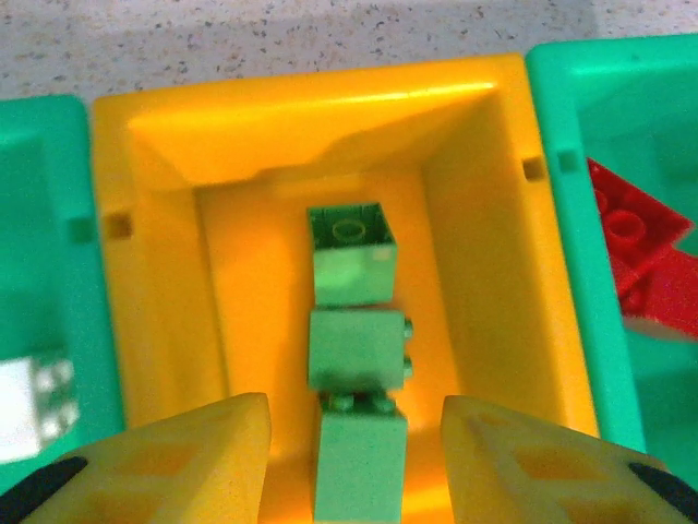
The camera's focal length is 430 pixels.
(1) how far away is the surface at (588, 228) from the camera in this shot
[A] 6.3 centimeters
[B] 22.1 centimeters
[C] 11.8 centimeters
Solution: C
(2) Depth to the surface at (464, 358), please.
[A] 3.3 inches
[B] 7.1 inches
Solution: B
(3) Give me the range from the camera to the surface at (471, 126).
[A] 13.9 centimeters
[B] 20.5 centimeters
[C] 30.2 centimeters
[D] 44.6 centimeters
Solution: A
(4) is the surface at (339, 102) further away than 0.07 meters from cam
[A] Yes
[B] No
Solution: A
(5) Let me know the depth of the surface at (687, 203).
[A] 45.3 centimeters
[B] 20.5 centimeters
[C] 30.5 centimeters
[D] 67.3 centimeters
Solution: B
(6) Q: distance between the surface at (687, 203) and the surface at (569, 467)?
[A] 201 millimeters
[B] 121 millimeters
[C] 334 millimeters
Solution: A
